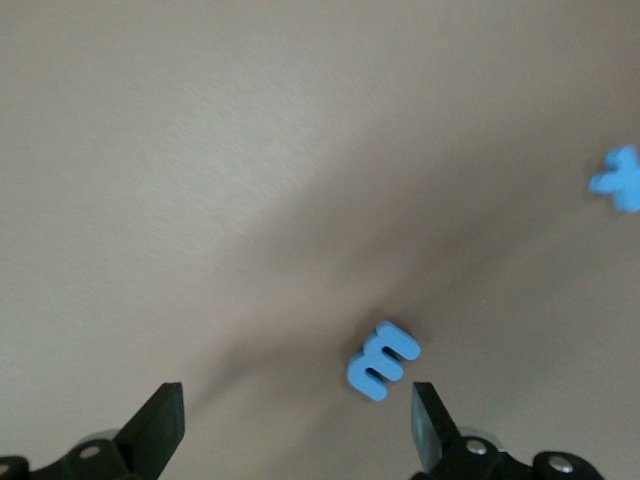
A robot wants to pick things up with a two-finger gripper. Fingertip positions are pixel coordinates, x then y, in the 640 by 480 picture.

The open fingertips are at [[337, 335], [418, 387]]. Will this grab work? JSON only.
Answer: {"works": true}

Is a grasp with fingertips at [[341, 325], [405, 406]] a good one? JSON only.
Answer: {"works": true}

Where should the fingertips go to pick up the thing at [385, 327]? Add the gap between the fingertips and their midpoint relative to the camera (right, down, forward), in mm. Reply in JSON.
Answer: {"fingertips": [[344, 332], [417, 384]], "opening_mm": 47, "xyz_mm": [29, 58, 196]}

